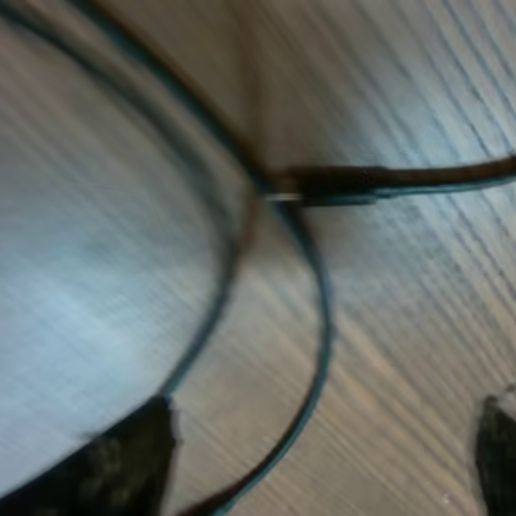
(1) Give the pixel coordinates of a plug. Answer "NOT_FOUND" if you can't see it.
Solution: (328, 187)
